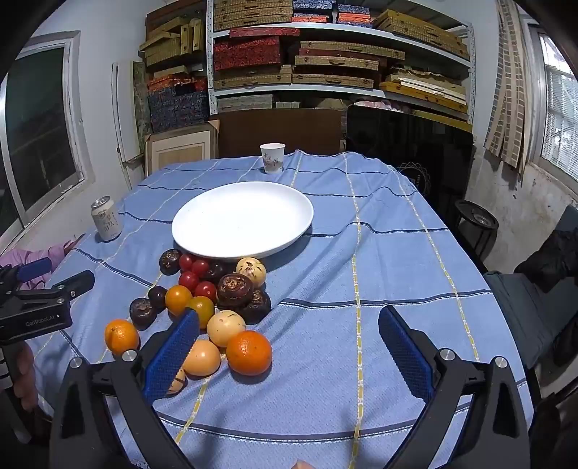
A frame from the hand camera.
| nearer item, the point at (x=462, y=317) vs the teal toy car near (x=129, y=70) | not in this picture |
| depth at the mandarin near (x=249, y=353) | 18.4 centimeters |
